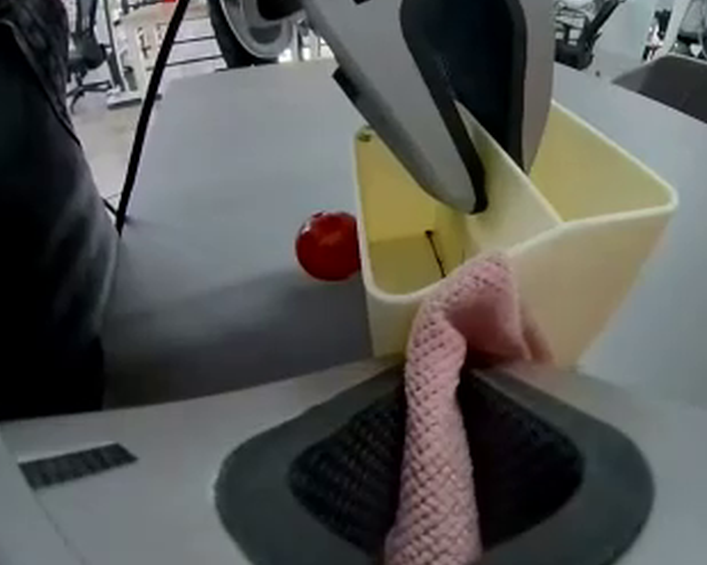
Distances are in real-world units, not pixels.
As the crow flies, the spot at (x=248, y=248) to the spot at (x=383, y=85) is 161 mm.
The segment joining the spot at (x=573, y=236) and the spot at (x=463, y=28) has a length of 102 mm.
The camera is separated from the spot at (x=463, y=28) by 112 mm.
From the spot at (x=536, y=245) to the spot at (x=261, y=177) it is 251 mm.
